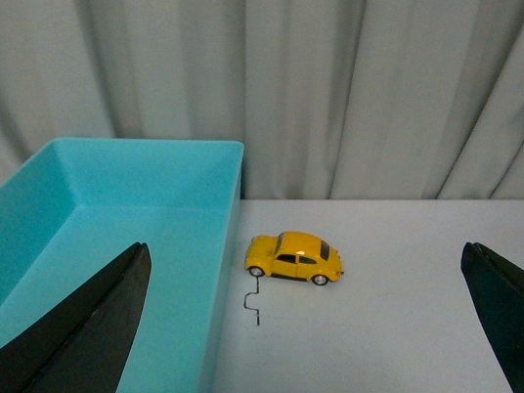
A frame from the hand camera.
**Where is the teal bin seen at (101, 246) relative to my fingertips, in my own frame, in inches? Roughly is fine.**
8 to the left / 10 down / 11 forward

**Advance the TCP 4 in along its approach direction: would it remain short of the yellow beetle toy seen at (294, 257)?**
yes

**In the camera's picture, would you move the gripper up or down to point at the yellow beetle toy seen at (294, 257)?**
down

